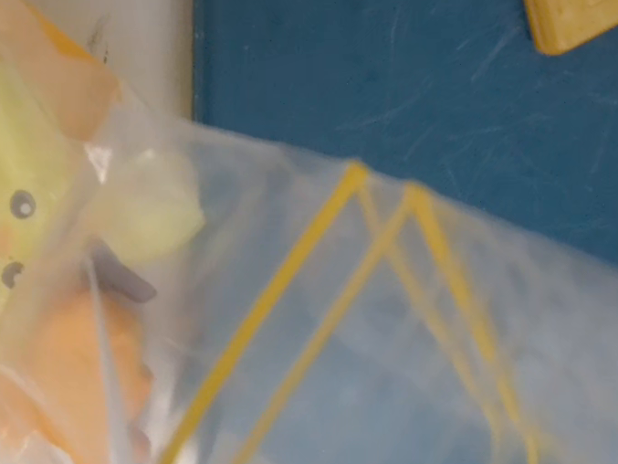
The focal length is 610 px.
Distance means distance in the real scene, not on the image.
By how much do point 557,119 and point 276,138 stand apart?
0.275ft

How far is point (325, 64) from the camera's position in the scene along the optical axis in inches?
6.94

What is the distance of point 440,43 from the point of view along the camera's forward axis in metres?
0.19

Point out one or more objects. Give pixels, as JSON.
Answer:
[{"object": "clear resealable bag", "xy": [345, 379]}]

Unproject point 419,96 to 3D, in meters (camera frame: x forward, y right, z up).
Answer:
(0.187, 0.028, 0.034)

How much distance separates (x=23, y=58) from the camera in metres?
0.14

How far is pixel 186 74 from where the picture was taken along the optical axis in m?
0.17

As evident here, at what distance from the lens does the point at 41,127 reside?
147mm

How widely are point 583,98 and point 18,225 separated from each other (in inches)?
6.45

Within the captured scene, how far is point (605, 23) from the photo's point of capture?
0.625 ft

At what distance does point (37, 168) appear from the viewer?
14.7 cm

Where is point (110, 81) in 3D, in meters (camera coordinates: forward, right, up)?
(0.159, -0.053, 0.037)

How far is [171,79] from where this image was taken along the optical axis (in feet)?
0.55
